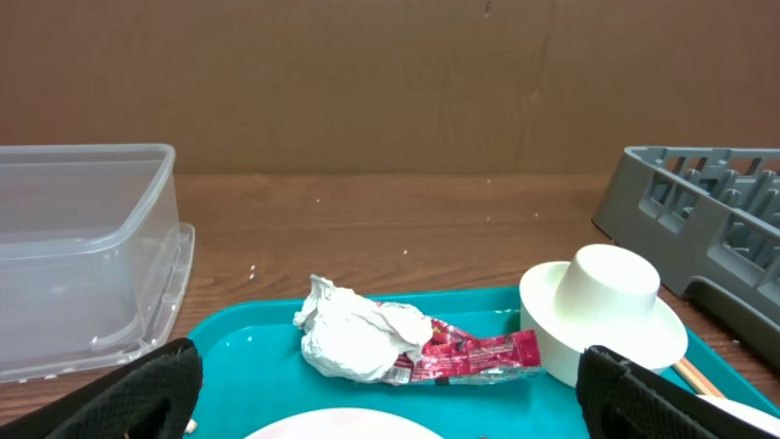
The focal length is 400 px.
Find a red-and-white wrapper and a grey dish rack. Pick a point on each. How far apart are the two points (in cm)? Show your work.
Red-and-white wrapper: pixel (464, 359), depth ≈ 28.1 cm
Grey dish rack: pixel (689, 209), depth ≈ 40.3 cm
Gap across the image ≈ 27.7 cm
Depth gap = 40.3 - 28.1 = 12.2 cm
Total distance = √(gap across the image² + depth gap²) = √(27.7² + 12.2²) = 30.3 cm
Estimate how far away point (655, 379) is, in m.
0.074
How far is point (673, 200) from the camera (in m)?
0.419
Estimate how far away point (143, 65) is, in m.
0.503
